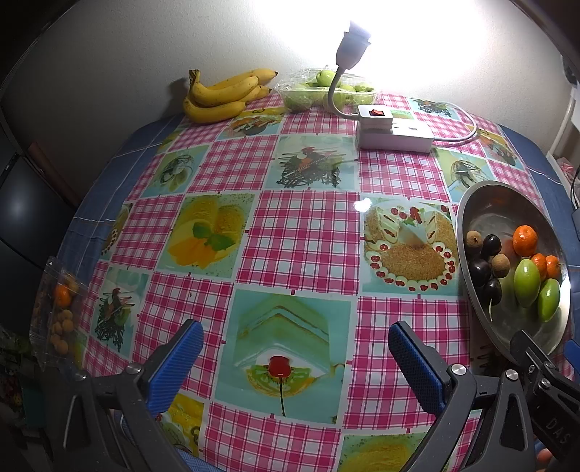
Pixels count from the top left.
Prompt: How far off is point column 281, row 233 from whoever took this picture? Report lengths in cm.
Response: 23.9 centimetres

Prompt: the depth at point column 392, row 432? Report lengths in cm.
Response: 13.2 centimetres

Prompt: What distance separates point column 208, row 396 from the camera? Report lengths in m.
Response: 0.169 metres

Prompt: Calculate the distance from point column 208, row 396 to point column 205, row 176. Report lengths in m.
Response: 0.293 metres

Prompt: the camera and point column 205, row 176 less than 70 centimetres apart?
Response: yep

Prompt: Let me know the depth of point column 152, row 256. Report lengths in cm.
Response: 25.4 centimetres

